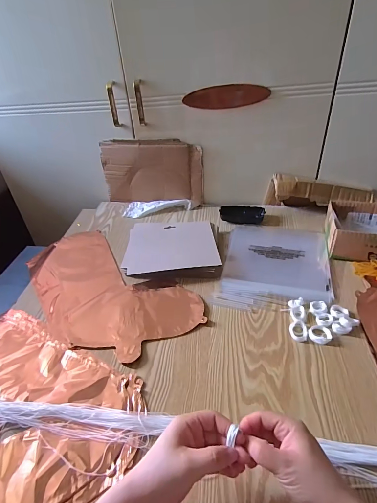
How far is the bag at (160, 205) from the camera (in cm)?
84.4
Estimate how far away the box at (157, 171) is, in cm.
83.5
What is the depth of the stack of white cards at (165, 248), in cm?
69.2
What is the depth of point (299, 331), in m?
0.494
